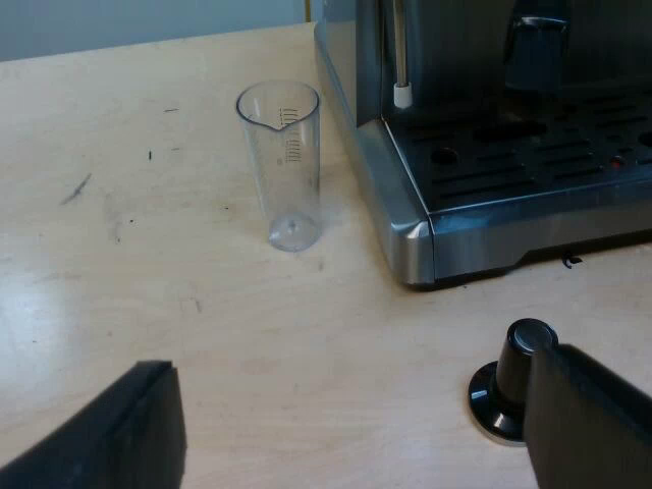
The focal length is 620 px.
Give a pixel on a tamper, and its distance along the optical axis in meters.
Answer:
(512, 382), 0.323 meters

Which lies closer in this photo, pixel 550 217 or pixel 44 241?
pixel 550 217

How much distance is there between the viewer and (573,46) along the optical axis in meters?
0.45

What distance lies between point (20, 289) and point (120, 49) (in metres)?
0.33

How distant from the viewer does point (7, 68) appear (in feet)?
2.08

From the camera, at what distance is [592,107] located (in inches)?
18.29

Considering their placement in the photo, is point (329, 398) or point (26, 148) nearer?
point (329, 398)

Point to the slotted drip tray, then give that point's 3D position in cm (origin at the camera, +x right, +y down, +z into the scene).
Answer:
(531, 163), at (13.4, -6.6, 42.1)

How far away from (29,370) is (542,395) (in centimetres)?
35.5

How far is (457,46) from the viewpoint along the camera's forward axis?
16.89 inches

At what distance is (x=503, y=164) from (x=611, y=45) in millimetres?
136

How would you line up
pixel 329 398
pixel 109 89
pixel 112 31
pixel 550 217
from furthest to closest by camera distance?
pixel 112 31 > pixel 109 89 > pixel 550 217 > pixel 329 398

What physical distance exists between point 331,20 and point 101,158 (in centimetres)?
22.5

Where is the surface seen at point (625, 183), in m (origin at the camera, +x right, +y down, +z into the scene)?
(0.189, -0.050, 0.406)

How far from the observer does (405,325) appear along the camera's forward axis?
0.40 m

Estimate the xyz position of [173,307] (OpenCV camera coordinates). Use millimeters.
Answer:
(-107, 32, 414)

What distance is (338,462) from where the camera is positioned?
337 mm

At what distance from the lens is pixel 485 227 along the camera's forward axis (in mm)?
387

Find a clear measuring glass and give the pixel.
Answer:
(282, 163)

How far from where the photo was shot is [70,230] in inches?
18.39
